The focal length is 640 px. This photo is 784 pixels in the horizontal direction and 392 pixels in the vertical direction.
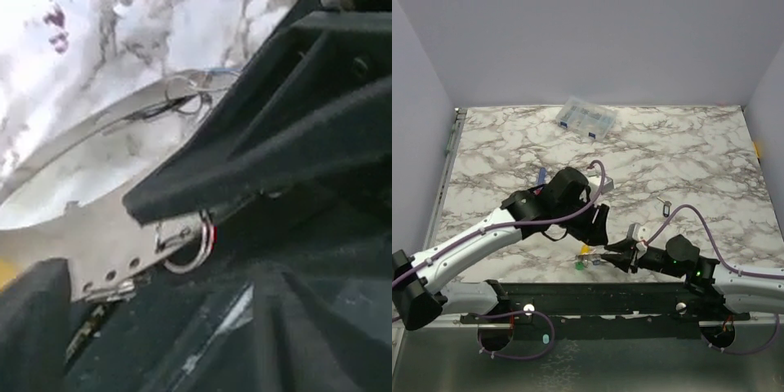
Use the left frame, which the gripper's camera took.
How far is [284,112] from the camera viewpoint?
0.18m

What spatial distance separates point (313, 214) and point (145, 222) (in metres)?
0.05

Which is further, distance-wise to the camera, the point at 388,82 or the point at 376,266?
the point at 376,266

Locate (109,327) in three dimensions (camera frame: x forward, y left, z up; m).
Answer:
(0.351, 0.048, -0.073)

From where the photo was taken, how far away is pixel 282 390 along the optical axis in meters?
0.11

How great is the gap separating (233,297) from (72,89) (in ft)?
0.52

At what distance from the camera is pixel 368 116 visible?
15.1 cm

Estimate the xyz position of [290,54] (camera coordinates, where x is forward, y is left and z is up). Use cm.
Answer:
(20.3, -3.0, 4.5)

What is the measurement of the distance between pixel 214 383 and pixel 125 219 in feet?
0.69

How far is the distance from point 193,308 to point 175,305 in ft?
0.04

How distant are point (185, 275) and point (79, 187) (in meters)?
0.14

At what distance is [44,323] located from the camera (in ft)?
0.39

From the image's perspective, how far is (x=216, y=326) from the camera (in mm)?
380

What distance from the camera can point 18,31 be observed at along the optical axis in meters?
0.30

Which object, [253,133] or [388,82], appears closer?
[388,82]

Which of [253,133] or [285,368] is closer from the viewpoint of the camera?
[285,368]

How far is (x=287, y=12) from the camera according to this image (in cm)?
36.5

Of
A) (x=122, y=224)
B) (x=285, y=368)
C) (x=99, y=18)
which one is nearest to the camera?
(x=285, y=368)

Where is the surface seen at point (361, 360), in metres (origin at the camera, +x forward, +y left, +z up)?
(0.086, -0.023, -0.022)

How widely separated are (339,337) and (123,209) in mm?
125

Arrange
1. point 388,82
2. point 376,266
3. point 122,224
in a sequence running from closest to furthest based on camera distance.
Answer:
point 388,82, point 376,266, point 122,224

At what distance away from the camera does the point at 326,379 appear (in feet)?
0.26

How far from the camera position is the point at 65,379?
0.34 metres
